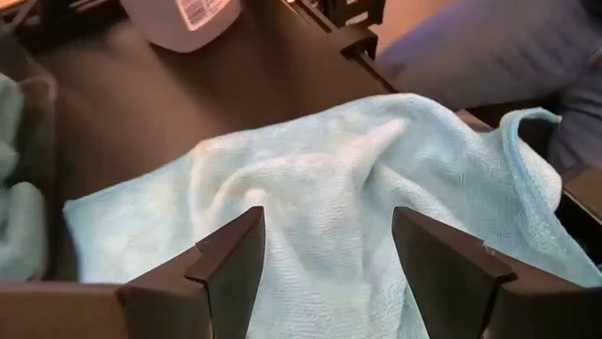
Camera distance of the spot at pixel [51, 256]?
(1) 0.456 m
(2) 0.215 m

(2)

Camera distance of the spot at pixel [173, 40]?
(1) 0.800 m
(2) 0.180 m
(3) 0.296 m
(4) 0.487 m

(3)

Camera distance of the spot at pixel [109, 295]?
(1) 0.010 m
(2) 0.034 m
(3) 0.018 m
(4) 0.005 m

(2)

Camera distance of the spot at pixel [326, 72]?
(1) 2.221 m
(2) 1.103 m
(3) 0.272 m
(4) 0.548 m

(3)

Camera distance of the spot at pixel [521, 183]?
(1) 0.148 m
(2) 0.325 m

(1)

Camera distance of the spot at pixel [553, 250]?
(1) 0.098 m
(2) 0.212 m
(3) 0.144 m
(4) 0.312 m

(3)

